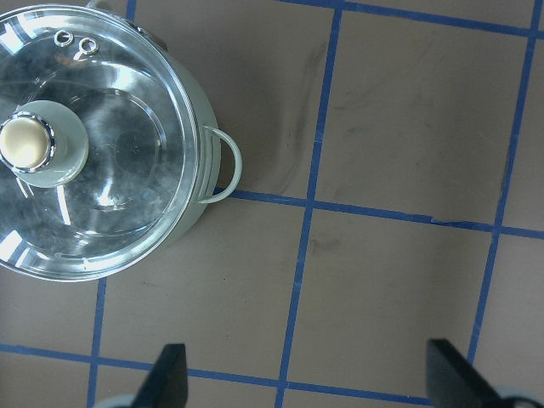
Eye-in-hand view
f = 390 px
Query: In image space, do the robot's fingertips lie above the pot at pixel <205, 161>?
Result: no
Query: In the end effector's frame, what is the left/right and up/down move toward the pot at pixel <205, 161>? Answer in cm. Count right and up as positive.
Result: -7.5, 7.8
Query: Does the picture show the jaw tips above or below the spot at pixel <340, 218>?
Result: below
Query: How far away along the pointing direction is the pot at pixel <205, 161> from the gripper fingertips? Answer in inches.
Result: 8.1
